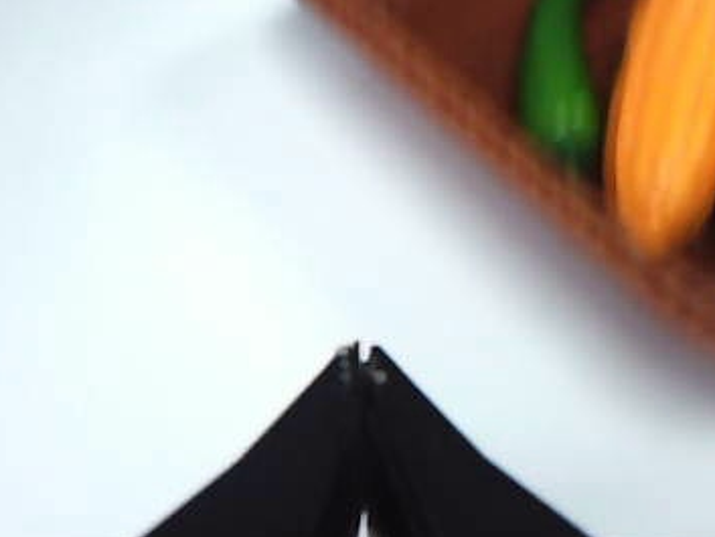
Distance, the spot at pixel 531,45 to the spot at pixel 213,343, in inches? 6.9 in
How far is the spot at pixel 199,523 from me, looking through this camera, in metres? 0.086 m
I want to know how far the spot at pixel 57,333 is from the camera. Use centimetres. 35.2 cm
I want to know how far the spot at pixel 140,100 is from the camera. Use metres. 0.420 m
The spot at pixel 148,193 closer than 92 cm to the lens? Yes
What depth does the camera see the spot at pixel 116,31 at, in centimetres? 45.4 cm
